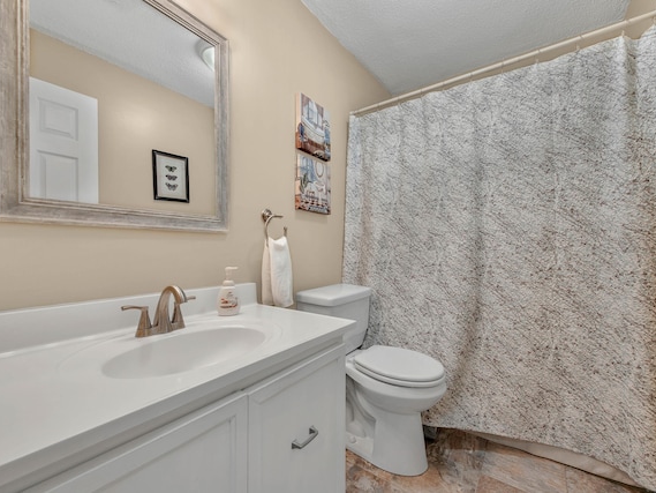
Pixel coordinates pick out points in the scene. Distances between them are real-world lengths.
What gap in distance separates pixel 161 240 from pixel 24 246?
0.34 metres

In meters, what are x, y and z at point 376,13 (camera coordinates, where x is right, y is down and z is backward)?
(0.27, -1.30, -1.64)

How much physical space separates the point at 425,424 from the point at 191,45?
2059 millimetres

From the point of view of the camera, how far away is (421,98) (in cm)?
172

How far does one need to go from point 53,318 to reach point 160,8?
41.0 inches

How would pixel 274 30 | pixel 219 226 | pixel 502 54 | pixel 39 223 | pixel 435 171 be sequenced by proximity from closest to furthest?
pixel 39 223 < pixel 219 226 < pixel 274 30 < pixel 435 171 < pixel 502 54

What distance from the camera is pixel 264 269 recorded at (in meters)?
1.28

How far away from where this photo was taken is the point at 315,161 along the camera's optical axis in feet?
5.41

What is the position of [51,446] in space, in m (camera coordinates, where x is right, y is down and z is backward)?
(-0.35, 0.25, -0.36)

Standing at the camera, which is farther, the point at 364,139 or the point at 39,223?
the point at 364,139

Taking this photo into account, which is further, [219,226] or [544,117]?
[544,117]

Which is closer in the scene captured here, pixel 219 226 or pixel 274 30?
pixel 219 226

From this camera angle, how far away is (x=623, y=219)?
4.06 ft

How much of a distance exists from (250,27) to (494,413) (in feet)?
7.08

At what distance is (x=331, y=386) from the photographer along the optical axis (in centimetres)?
91

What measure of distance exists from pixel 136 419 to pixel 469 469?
5.05 ft

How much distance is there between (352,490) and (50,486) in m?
1.22

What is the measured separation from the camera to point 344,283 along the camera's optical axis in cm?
192

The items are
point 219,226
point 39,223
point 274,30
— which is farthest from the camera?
point 274,30

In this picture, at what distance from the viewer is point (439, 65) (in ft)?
6.85

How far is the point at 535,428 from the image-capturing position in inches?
55.3

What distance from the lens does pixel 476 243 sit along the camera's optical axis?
1.54 m

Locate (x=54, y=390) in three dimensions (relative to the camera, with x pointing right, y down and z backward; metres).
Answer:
(-0.49, 0.26, -0.50)
